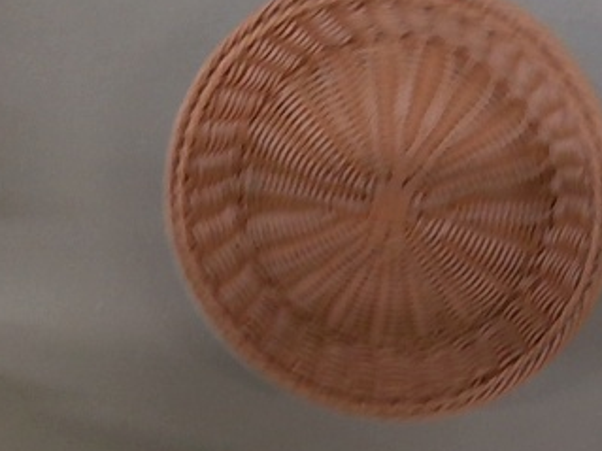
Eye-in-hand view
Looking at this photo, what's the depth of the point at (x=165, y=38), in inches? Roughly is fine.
21 in

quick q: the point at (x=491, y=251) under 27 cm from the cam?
No

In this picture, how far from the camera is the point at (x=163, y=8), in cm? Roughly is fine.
53 cm

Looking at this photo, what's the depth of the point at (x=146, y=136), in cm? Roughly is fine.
55 cm

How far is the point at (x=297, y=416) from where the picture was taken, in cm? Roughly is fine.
58 cm

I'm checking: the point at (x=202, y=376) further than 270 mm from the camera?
Yes

